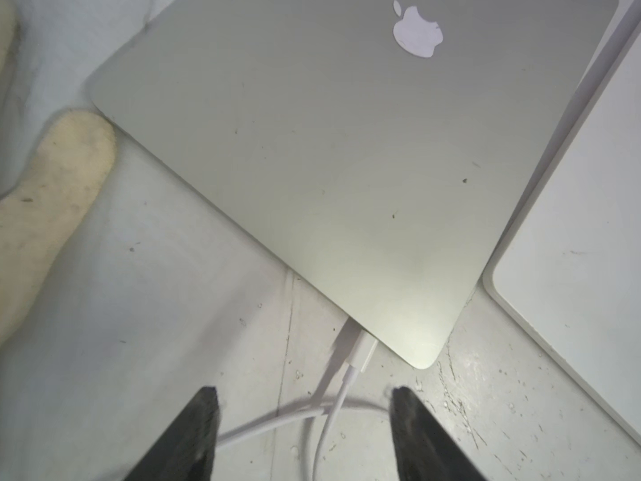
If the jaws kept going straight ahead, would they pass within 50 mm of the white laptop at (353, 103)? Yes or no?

No.

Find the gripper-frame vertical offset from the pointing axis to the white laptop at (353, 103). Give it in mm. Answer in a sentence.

The gripper's vertical error to the white laptop at (353, 103), expressed in its own frame, is 73 mm up.

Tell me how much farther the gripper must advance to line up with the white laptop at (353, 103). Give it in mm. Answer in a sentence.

To be level with the white laptop at (353, 103), the gripper must still advance 125 mm.

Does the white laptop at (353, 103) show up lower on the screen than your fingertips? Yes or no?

No.

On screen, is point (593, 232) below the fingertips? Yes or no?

No.

